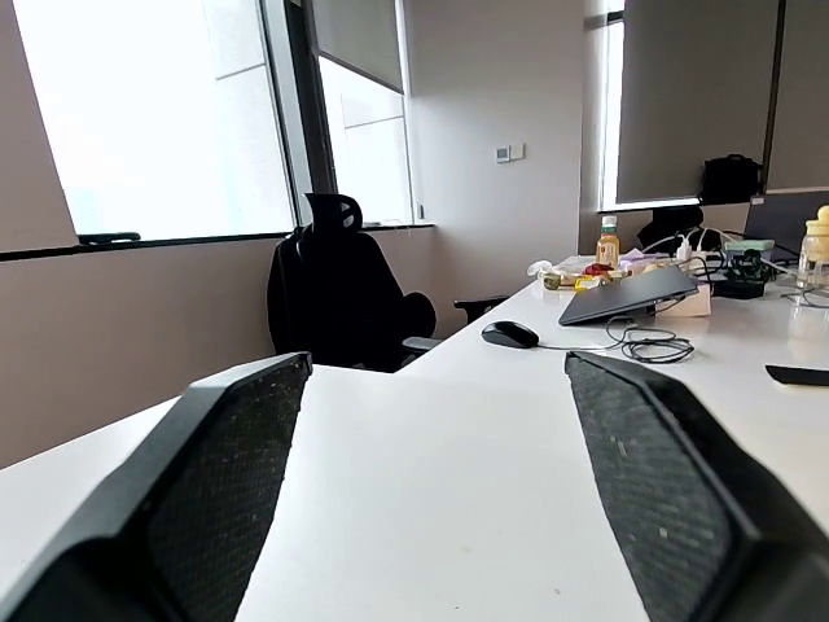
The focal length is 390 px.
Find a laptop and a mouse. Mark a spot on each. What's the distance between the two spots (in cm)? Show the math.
Laptop: at (669, 290), depth ~ 70.0 cm
Mouse: at (508, 333), depth ~ 66.0 cm
Offset in the image plane ~ 30.1 cm
Depth offset = 70.0 - 66.0 = 4.0 cm
Distance = sqrt(offset in the image plane**2 + depth offset**2) = sqrt(30.1**2 + 4.0**2) = 30.4 cm
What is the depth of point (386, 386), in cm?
53.1
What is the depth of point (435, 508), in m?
0.298
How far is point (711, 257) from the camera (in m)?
1.193
